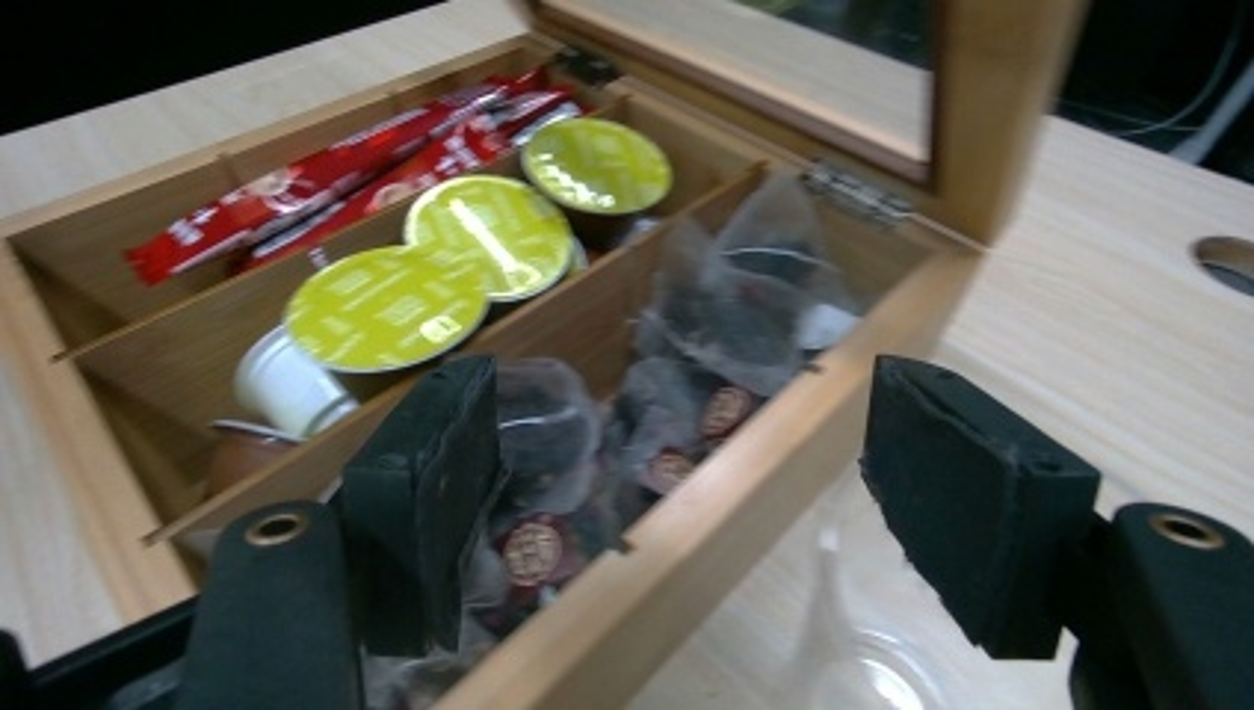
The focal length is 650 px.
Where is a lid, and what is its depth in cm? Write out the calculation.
Location: (388, 306)
Endpoints: (293, 339), (481, 276)
Span in pixels = sqrt((481 - 293)^2 + (339 - 276)^2) = 198 px
Real span ≈ 5.1 cm
Depth = focal length * real span / span in pixels = 650 * 5.1 / 198 = 16.7 cm
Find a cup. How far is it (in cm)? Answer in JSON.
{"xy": [288, 389], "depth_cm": 19.1}
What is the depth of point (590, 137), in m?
0.24
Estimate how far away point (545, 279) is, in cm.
20.7
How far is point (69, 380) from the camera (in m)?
0.16
